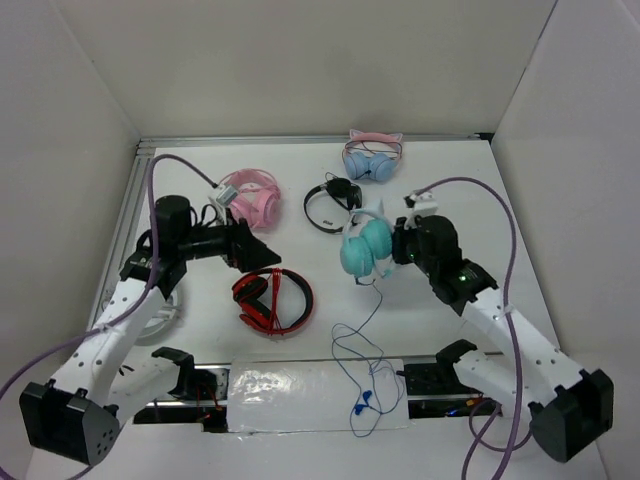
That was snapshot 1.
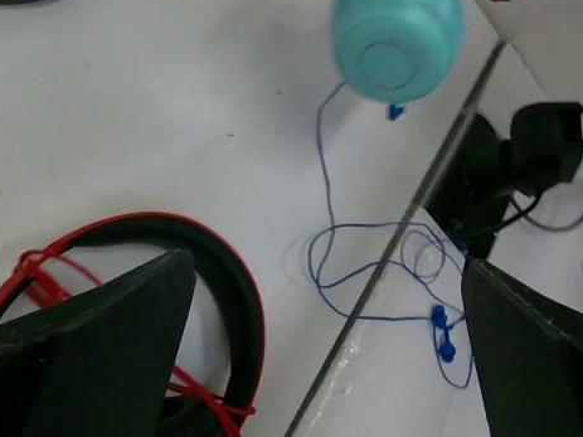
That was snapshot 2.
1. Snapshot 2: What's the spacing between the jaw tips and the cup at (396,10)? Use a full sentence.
The gap between the jaw tips and the cup at (396,10) is about 15.4 centimeters.
